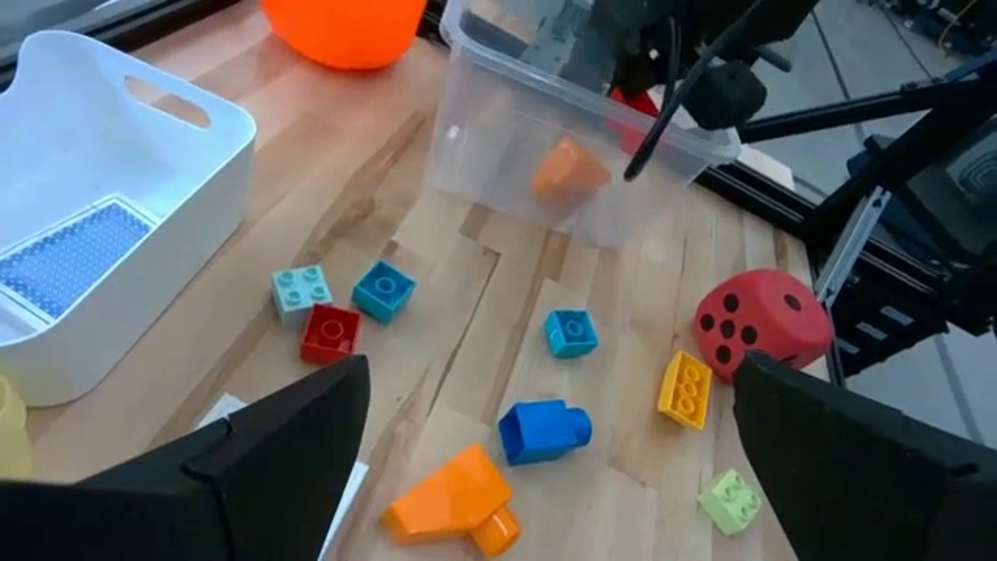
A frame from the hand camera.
Assuming the fingertips can cover 700 mm in a straight line, is the pink-red die at pixel x=764, y=314 too far for them to reach?
[A] Yes [B] No
B
So in this shot, is the blue brick at pixel x=546, y=427 right or left of the pink-red die at pixel x=764, y=314?
[A] right [B] left
B
The blue brick at pixel x=546, y=427: which way does the red plastic two-stud brick at pixel x=331, y=335 have to move to get there, right or left?
[A] right [B] left
A
For moving the red plastic two-stud brick at pixel x=331, y=335 to the blue brick at pixel x=546, y=427, state the direction in the image: up or down.
[A] up [B] down
B
